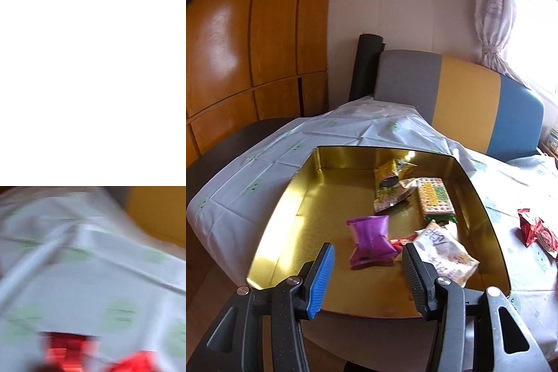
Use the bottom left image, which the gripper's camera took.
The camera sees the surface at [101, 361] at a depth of 21.5 cm.
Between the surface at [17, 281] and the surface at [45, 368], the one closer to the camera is the surface at [45, 368].
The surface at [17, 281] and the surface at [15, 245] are 11.5 cm apart.
